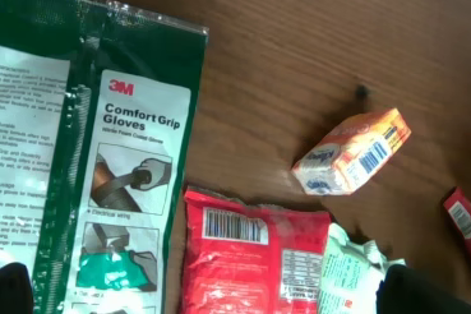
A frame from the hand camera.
The small orange box at pixel 354,151, relative to the gripper: left side or right side? Tell me briefly. Hmm, right.
I'm aiming for the green glove pack at pixel 81,87: left or right from here? Tell me briefly. Left!
Looking at this photo, what's the depth of the green glove pack at pixel 81,87? Tell me briefly. 253 mm from the camera.
